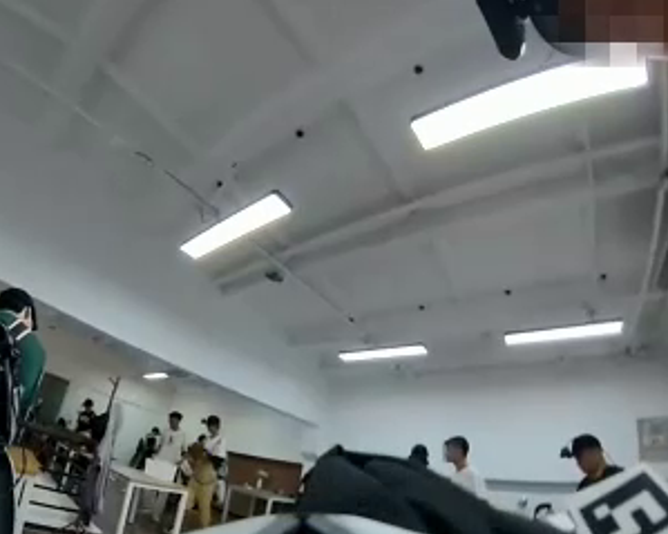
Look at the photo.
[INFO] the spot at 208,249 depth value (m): 2.65
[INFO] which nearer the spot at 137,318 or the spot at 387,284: spot at 137,318
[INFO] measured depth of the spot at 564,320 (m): 3.66
